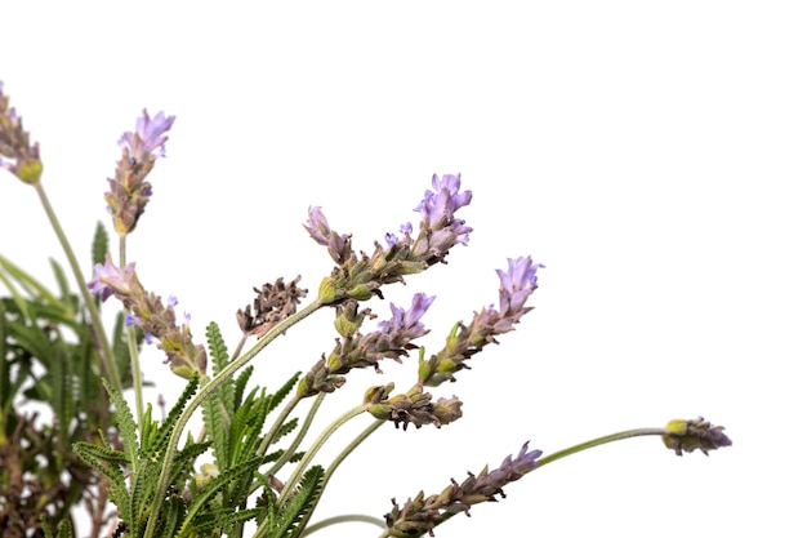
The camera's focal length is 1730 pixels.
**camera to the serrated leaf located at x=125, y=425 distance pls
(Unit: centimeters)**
43.3 cm

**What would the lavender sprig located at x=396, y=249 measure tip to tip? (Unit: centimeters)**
4.1 cm

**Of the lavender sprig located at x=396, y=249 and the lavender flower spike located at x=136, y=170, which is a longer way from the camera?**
The lavender flower spike

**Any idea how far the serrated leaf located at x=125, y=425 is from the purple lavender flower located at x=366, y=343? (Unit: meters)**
0.065 m

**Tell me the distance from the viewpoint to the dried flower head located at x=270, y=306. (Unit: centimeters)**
44.9 cm

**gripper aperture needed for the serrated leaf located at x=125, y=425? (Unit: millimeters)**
4 mm

